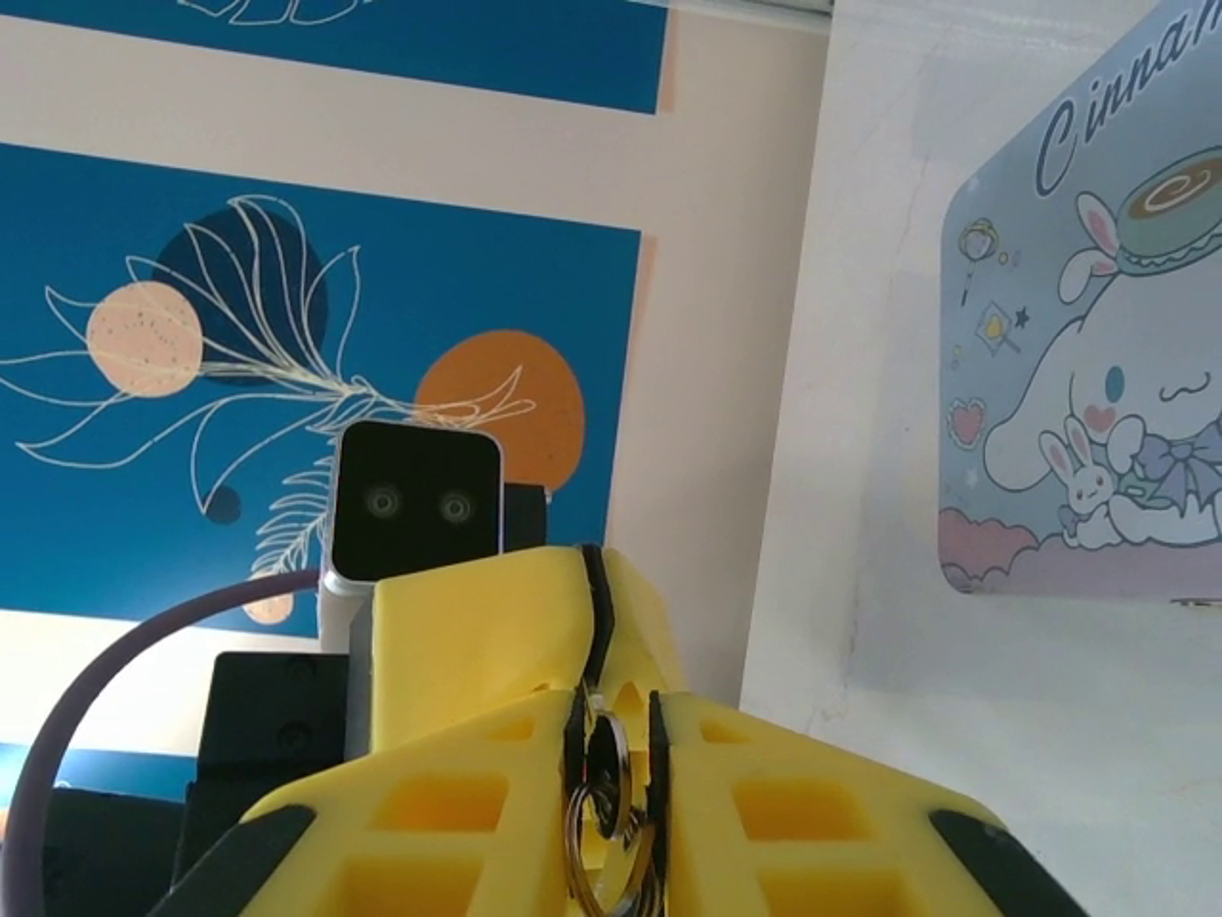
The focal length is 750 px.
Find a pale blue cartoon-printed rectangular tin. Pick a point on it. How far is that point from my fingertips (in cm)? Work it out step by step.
Where the fingertips would meet: at (618, 726), depth ≈ 9.4 cm
Pale blue cartoon-printed rectangular tin: at (1083, 239), depth ≈ 17.9 cm
Ahead = object depth − fingertip depth = 17.9 − 9.4 = 8.5 cm
Right of the fingertips ≈ 11.3 cm
Down from the fingertips ≈ -8.6 cm
Distance = √(ahead² + right² + down²) = √(8.5² + 11.3² + (-8.6)²) = 16.5 cm
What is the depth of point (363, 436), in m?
0.186
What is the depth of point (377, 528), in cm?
18.1
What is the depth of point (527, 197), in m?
0.685
